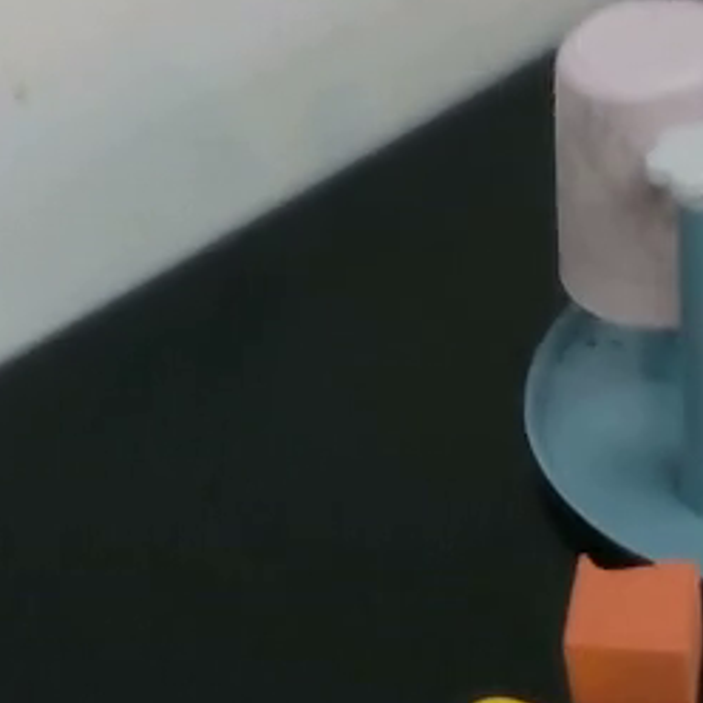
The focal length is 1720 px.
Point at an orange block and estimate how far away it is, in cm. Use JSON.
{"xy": [633, 616], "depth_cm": 51.8}
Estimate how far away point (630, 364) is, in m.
0.652
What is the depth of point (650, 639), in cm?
51.0
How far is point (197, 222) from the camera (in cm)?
77.5
